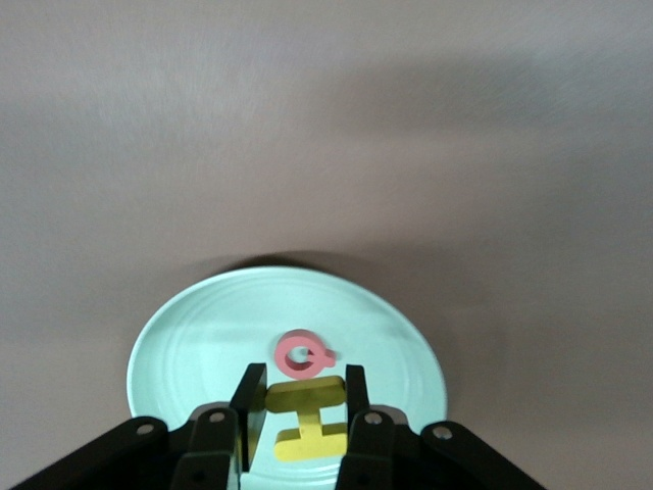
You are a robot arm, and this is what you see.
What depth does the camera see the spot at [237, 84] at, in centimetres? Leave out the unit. 20.5
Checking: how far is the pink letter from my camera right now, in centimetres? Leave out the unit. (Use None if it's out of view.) 25.8
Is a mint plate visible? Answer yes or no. Yes.
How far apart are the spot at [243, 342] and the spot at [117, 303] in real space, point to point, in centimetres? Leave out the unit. 8.5
